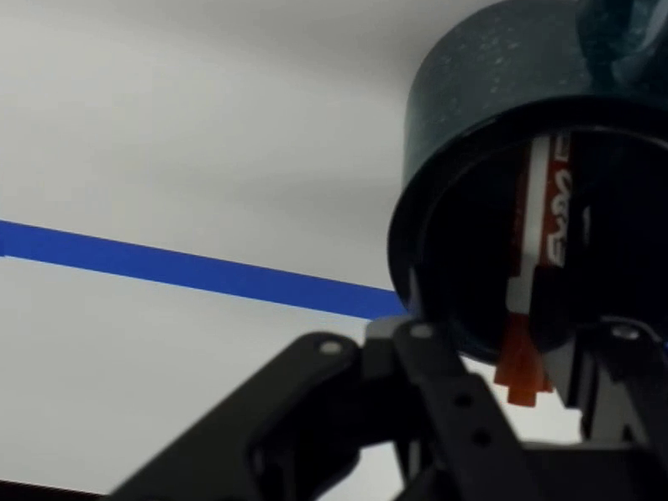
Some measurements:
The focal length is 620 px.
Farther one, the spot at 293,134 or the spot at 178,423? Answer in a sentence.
The more distant is the spot at 178,423.
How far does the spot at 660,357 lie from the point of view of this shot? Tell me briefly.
Estimated at 11.6 cm.
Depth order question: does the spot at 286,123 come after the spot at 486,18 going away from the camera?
yes
